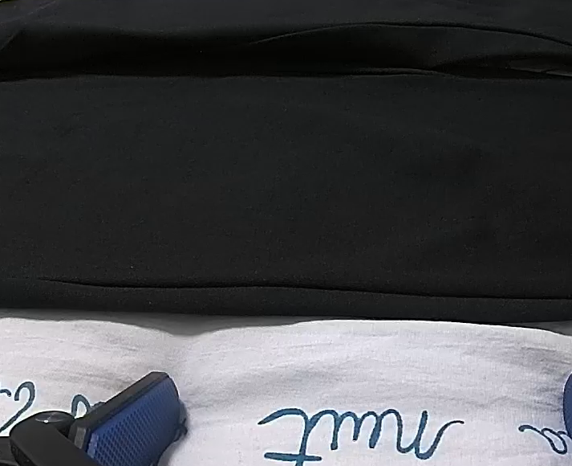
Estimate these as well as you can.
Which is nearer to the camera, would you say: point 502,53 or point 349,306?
point 349,306

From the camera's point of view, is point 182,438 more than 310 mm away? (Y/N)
N

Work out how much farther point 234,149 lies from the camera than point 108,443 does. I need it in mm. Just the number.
128

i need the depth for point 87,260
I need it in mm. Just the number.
186

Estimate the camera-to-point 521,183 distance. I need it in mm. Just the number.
190

